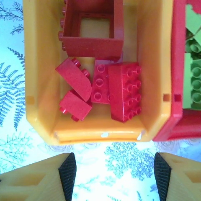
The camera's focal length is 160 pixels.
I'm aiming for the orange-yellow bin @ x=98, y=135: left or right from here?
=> left
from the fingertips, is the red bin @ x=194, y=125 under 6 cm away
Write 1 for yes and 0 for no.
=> 0
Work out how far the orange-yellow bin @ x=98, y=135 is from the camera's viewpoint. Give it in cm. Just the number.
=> 17.7
